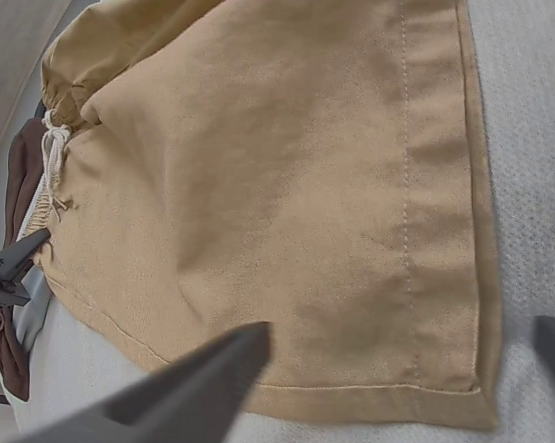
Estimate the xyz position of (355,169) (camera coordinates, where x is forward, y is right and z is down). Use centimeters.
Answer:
(10.7, 2.4, -1.6)

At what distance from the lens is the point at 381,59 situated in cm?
10.5

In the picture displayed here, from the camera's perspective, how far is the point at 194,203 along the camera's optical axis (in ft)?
0.46

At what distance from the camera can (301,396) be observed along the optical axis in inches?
4.50

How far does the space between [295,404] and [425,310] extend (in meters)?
0.06

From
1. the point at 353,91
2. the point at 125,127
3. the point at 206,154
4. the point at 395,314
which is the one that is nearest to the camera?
the point at 395,314

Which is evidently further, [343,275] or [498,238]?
[343,275]

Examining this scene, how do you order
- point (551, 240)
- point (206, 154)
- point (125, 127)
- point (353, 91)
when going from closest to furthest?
point (551, 240)
point (353, 91)
point (206, 154)
point (125, 127)

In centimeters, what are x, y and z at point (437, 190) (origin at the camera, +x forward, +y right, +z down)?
(8.7, 4.3, -0.8)

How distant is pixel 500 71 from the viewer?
0.260 feet

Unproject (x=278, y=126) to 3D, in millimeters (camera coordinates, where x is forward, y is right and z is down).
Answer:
(124, -1, -34)

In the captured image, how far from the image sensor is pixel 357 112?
0.11 meters

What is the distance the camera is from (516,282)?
0.231 ft

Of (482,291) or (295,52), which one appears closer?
(482,291)

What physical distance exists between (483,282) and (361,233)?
0.122 feet

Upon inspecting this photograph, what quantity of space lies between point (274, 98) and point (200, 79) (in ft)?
0.11

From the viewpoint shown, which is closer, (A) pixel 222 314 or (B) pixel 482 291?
(B) pixel 482 291

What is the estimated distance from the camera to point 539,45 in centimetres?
7.0

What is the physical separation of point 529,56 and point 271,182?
0.10 m

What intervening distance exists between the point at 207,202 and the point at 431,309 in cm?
9.0

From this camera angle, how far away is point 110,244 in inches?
9.96

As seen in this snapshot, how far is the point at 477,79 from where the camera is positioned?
8.5cm

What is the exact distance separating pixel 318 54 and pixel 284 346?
0.332 feet
